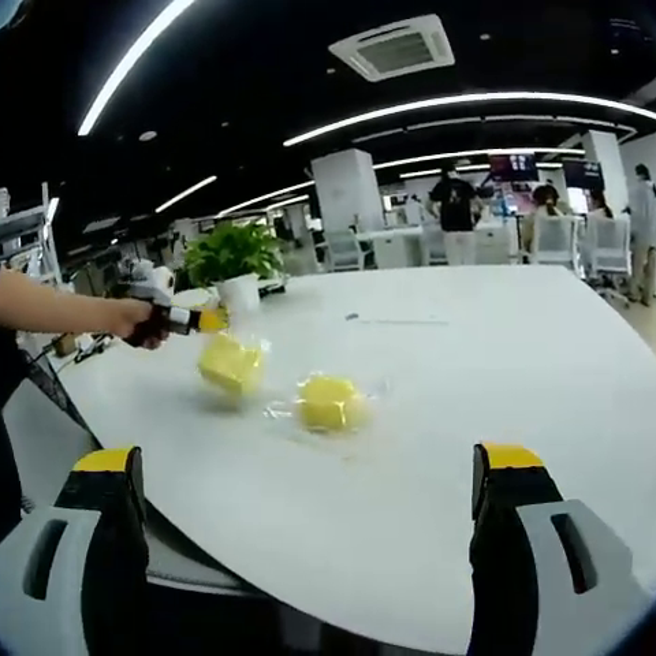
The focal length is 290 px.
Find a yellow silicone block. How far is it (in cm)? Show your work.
Pixel: (230, 365)
Edge pixels: (221, 388), (241, 344)
Size in the image = sqrt((241 - 221)^2 + (388 - 344)^2) = 48 px
Actual size: about 7.5 cm
Depth = focal length * actual size / size in the image = 290 * 7.5 / 48 = 45.3 cm
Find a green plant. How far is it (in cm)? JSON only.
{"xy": [233, 252], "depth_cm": 90.4}
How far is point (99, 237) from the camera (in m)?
4.550
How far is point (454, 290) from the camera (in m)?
0.752
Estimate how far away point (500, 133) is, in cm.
400.1
